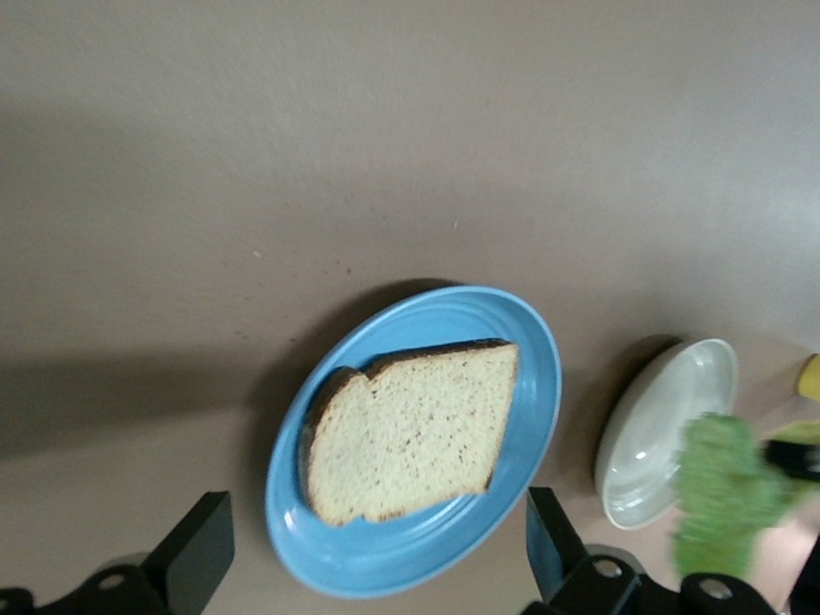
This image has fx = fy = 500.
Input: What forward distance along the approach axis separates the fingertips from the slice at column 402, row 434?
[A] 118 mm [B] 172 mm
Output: A
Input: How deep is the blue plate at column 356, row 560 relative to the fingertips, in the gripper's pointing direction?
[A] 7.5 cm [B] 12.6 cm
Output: B
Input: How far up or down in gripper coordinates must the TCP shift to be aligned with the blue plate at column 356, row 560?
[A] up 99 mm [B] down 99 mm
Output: B
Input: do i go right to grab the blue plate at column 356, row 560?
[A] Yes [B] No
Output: B
